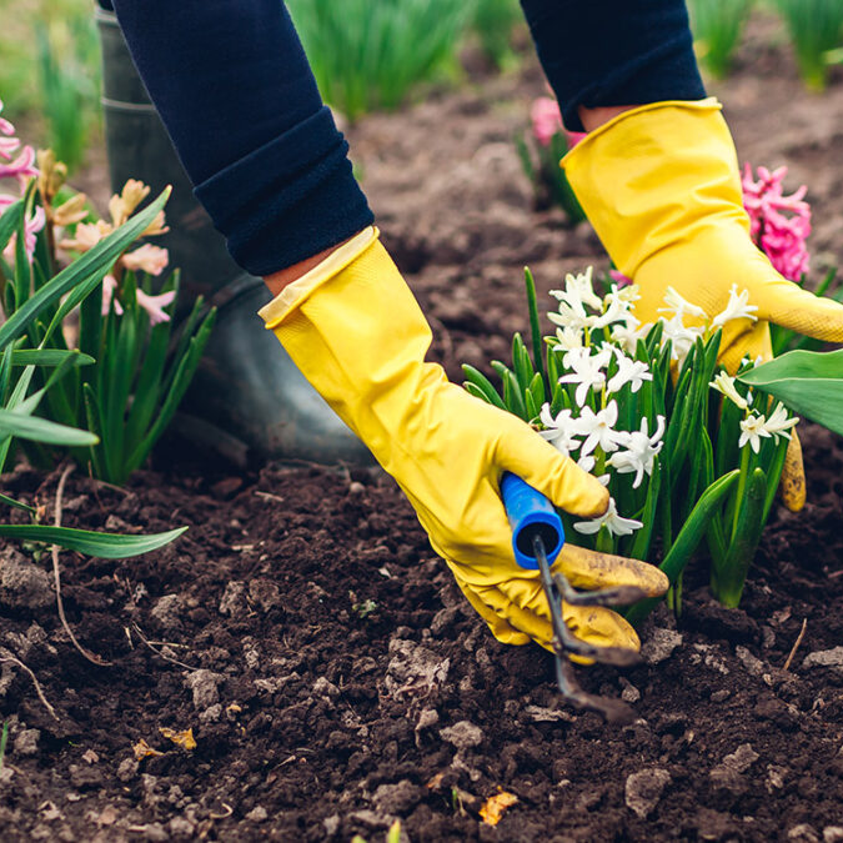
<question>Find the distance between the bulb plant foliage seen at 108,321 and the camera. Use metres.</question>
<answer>Roughly 0.936 m.</answer>
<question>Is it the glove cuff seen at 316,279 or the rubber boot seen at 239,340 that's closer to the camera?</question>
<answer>The glove cuff.</answer>
